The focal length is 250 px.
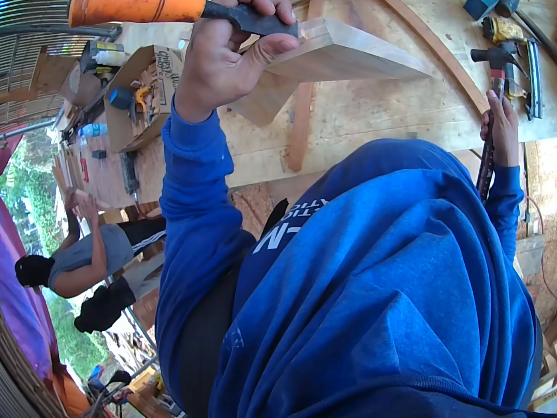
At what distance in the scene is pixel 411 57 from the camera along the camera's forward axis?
0.33m

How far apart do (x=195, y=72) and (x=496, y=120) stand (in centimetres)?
43.7

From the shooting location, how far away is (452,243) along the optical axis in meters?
0.16

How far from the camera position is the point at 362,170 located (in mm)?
298

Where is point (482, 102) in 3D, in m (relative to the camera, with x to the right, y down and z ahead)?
(0.440, -0.222, 0.355)

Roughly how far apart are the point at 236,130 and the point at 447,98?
1.883 feet

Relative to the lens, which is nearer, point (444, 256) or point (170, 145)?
point (444, 256)

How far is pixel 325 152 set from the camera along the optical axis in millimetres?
596

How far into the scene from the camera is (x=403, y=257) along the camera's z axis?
6.62 inches

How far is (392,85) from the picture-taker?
46.9cm

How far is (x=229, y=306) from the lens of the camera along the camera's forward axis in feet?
0.68

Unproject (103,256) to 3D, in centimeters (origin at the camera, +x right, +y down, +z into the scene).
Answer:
(-94.3, 27.4, 106.0)

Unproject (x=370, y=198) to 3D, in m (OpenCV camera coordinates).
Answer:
(0.087, -0.009, 0.221)

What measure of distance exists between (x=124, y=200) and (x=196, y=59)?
3.792 feet

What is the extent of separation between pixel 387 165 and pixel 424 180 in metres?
0.06

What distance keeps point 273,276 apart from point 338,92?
1.632 ft

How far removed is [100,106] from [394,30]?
1.54 m

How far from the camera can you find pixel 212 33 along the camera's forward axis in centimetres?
13.7

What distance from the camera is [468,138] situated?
0.42 m

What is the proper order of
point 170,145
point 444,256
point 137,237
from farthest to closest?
point 137,237 → point 170,145 → point 444,256

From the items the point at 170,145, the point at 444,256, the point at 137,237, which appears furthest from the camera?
the point at 137,237
